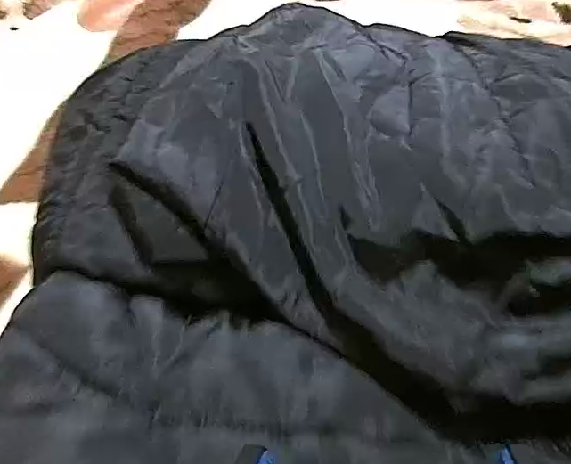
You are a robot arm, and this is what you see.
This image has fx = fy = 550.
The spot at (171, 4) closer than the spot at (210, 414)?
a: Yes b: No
b

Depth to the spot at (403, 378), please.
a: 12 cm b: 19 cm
b

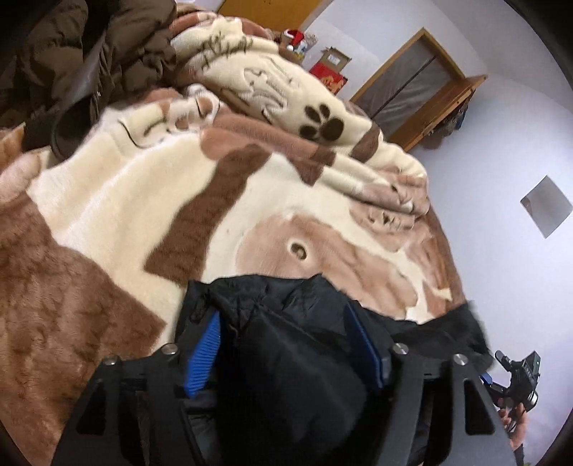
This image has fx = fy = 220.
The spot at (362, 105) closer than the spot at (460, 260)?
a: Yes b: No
b

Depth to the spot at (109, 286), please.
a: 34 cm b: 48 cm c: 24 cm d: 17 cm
d

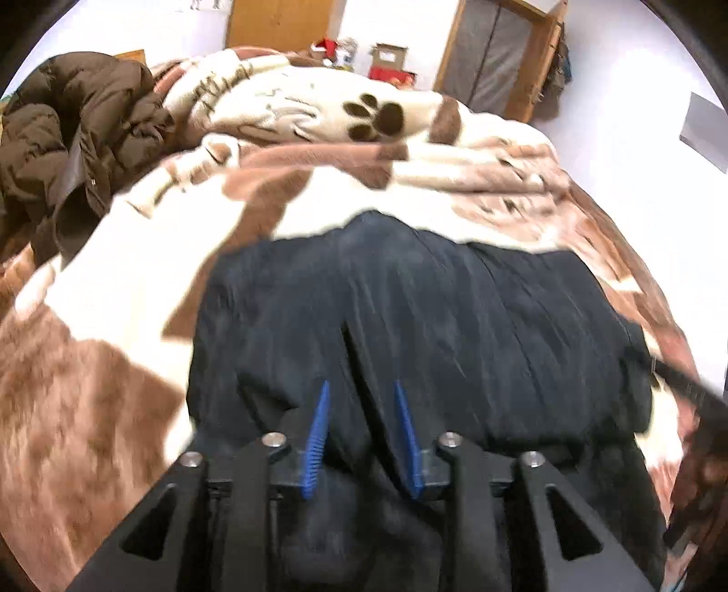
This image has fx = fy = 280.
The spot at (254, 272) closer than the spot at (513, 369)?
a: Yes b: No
b

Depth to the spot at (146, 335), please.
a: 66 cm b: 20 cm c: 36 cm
b

